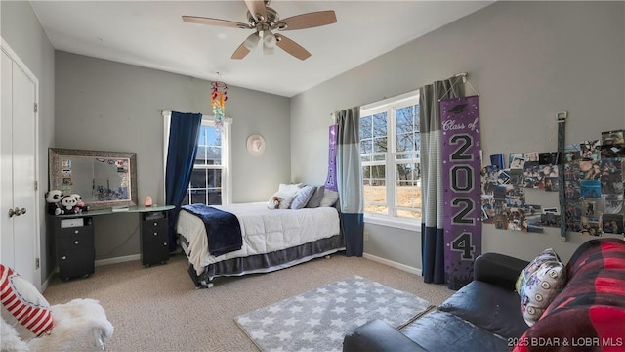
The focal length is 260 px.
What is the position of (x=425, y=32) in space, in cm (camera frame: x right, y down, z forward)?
(127, -161, 297)

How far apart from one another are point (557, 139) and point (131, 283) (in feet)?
14.2

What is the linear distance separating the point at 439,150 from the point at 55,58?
15.6 feet

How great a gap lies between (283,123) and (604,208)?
4467 mm

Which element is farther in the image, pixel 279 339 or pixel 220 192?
pixel 220 192

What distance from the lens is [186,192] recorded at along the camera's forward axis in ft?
13.4

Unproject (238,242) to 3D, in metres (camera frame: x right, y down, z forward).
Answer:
(-0.82, 0.75, 2.95)

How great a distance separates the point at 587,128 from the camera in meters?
1.98

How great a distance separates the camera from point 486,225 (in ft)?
8.34

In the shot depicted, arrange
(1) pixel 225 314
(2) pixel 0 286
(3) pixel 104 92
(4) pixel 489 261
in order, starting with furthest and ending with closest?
(3) pixel 104 92 > (1) pixel 225 314 > (4) pixel 489 261 > (2) pixel 0 286

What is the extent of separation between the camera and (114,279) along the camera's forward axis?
305cm

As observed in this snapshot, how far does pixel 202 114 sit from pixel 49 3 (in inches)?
80.7

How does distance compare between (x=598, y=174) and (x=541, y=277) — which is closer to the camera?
(x=541, y=277)

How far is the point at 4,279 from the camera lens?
120 centimetres

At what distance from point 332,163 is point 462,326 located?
2.98m

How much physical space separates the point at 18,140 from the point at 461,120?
3931 mm

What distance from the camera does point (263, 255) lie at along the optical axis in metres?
3.21

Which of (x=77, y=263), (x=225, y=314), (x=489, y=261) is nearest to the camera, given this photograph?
(x=489, y=261)

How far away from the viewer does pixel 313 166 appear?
474 centimetres

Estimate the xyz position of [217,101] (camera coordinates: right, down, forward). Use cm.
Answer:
(-143, -112, 396)

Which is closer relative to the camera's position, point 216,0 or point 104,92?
point 216,0

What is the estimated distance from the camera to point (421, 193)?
3.06 m

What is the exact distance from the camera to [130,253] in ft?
12.3
